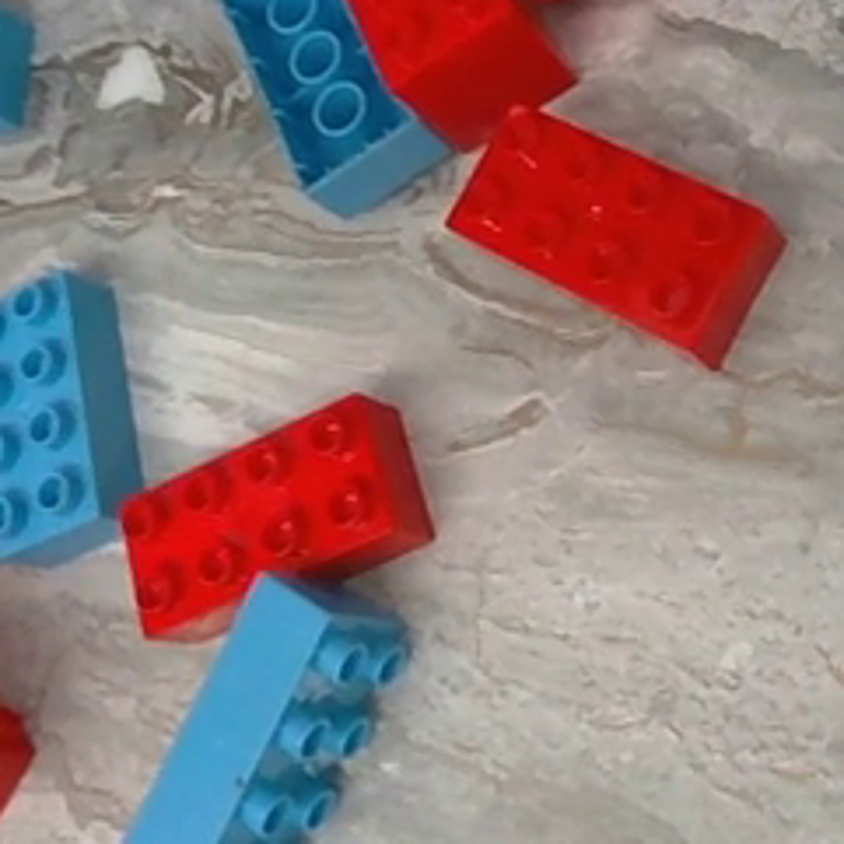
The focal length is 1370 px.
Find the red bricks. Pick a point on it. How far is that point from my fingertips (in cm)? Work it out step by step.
Where the fingertips would meet: at (577, 789), depth: about 9.3 cm
Red bricks: at (618, 232), depth: about 27.7 cm
Ahead = object depth - fingertip depth = 27.7 - 9.3 = 18.4 cm
Right of the fingertips: about 1.0 cm
Down from the fingertips: about -4.3 cm
Straight-line distance = sqrt(ahead^2 + right^2 + down^2) = sqrt(18.4^2 + 1.0^2 + (-4.3)^2) = 18.9 cm
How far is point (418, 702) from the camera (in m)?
0.284
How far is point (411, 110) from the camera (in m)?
0.300
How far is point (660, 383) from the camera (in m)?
0.284
